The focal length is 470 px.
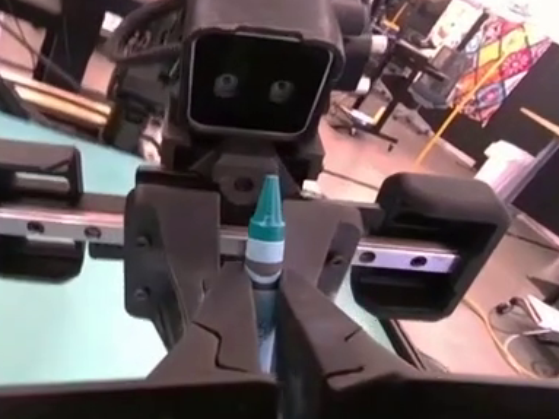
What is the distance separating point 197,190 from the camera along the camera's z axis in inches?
6.35

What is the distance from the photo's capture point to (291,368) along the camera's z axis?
0.269 feet

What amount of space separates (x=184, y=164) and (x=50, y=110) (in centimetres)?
52.6

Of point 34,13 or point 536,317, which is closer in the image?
point 34,13

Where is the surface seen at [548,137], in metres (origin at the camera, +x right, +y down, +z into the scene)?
(2.849, -0.766, 5.460)

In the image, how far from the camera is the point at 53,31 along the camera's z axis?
35.47 inches

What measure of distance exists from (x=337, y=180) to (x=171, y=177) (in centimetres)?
379.0

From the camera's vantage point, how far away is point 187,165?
0.557ft

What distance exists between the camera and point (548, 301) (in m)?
3.832

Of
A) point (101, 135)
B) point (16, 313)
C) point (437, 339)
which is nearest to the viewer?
point (16, 313)

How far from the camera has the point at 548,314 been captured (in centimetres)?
337.9

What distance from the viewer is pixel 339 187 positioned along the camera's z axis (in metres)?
3.820

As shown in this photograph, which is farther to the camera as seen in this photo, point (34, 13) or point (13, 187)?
point (34, 13)

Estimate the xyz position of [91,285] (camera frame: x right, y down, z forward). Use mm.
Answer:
(-181, 73, 433)

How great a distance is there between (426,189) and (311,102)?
6.7 cm

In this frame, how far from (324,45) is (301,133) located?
0.033m

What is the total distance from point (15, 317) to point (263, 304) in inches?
13.68

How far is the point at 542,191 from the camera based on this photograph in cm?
546.3

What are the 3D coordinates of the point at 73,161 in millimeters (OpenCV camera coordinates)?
(-77, -18, 167)

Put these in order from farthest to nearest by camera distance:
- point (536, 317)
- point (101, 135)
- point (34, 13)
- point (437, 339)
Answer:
point (536, 317), point (437, 339), point (34, 13), point (101, 135)

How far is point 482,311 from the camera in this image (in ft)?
10.795

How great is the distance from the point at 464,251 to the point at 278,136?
0.314ft

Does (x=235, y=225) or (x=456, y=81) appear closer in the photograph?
(x=235, y=225)
